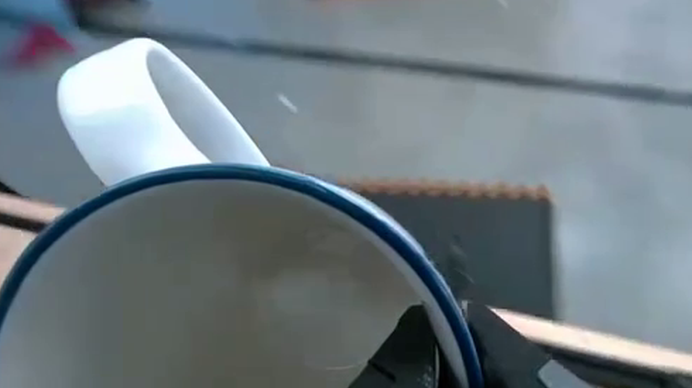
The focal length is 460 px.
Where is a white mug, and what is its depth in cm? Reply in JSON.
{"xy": [204, 298], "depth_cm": 10.3}
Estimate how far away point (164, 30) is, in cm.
213.0
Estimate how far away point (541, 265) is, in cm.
130.2
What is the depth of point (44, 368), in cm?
8.7
